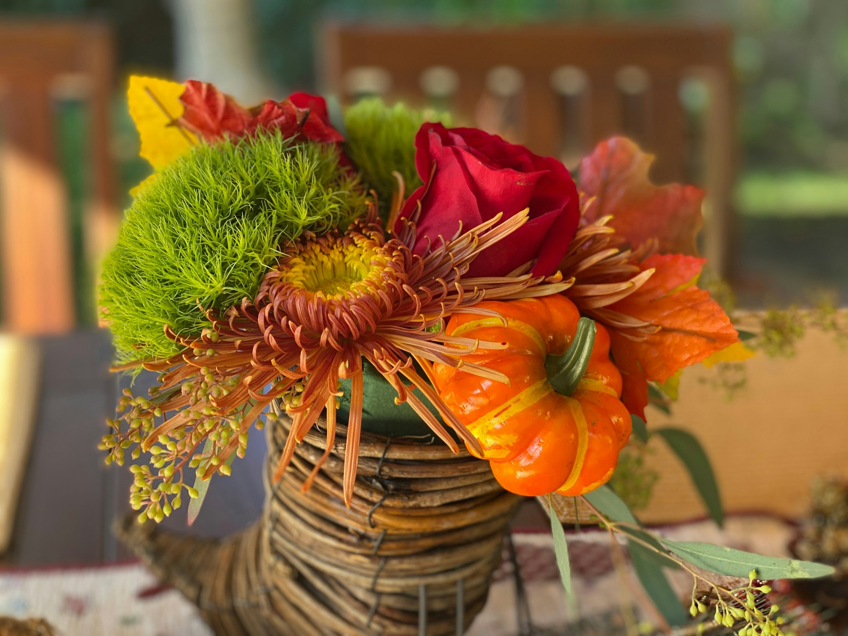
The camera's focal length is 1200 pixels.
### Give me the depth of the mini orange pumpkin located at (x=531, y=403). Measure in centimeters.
38.2 centimeters.

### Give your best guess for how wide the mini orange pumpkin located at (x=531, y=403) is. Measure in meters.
Around 0.069 meters, I'd say.

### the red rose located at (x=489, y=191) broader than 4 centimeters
yes

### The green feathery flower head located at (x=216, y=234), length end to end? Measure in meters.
0.095 meters or so.

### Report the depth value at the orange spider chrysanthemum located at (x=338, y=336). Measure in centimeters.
It's roughly 39.0 centimeters from the lens.

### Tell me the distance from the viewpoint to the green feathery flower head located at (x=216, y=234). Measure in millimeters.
Estimated at 389 millimeters.

